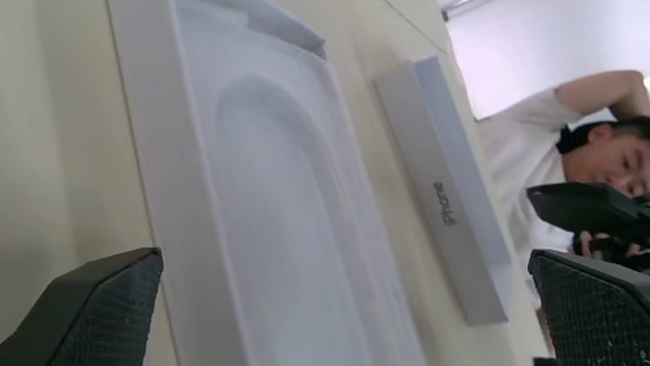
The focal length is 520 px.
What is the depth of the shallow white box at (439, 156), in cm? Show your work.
True size ≈ 19.3 cm
Edges: (404, 65), (503, 321)
Apparent size = sqrt((503 - 404)^2 + (321 - 65)^2) = 274 px
Depth = focal length * true size / apparent size = 520 * 19.3 / 274 = 36.6 cm
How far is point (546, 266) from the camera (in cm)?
9.7
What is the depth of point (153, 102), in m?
0.136
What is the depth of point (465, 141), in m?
0.420
